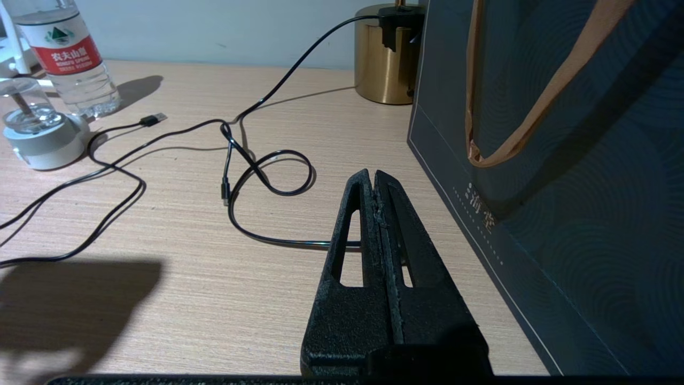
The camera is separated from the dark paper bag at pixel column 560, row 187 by 0.180 m.
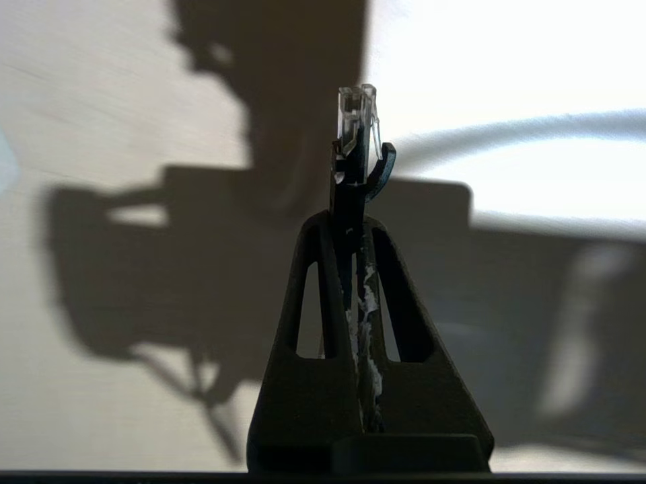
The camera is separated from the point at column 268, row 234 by 0.192 m.
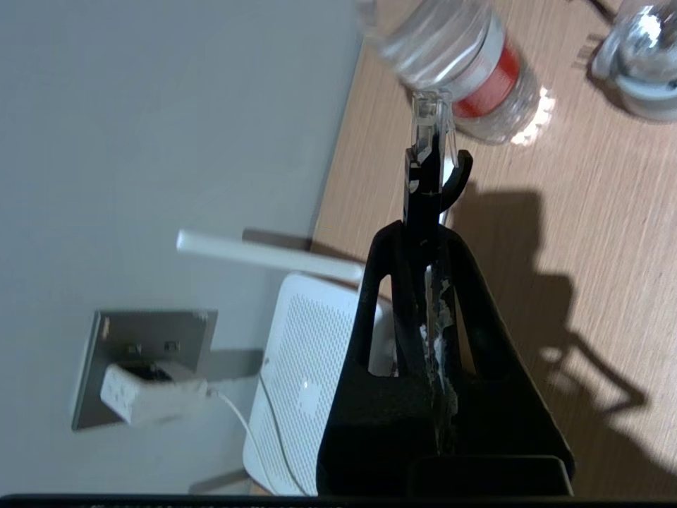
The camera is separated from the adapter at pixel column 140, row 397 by 0.316 m.
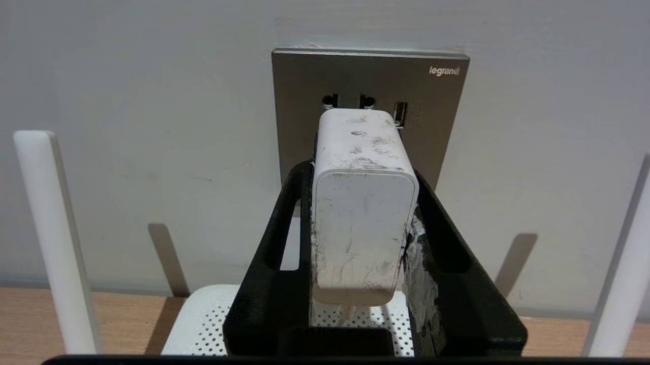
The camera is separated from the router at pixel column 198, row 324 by 0.200 m.
